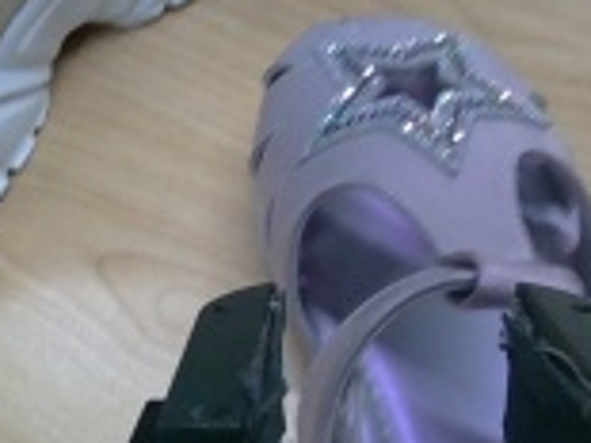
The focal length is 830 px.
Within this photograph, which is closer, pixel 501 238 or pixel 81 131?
pixel 501 238

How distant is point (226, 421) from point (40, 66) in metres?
0.18

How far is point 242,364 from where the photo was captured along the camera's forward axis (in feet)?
0.28

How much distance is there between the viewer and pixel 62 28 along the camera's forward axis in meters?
0.24

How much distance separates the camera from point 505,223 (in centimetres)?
13.4

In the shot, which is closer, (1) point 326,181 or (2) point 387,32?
(1) point 326,181

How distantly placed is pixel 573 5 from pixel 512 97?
10.8cm

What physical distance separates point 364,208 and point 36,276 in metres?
0.10

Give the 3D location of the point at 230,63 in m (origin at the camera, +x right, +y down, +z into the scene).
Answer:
(-0.019, -0.046, 0.249)

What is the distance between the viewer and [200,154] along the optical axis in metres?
0.23

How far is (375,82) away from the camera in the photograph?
167 mm

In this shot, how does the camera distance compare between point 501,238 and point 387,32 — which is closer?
point 501,238

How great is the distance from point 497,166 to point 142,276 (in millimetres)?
96

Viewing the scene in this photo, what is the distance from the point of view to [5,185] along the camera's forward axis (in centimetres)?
22.2

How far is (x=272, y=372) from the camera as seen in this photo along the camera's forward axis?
0.283ft

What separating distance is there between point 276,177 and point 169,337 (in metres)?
0.05

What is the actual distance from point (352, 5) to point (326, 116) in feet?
0.35

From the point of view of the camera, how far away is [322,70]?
0.578 feet

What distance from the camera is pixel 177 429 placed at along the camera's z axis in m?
0.07

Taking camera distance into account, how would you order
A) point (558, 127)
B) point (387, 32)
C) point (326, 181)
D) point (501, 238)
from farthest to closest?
1. point (558, 127)
2. point (387, 32)
3. point (326, 181)
4. point (501, 238)

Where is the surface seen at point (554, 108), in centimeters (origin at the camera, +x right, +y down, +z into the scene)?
(7.1, -3.1, 22.8)

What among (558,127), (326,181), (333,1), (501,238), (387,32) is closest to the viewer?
(501,238)

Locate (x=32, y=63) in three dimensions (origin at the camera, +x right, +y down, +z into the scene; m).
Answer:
(-0.071, -0.042, 0.231)
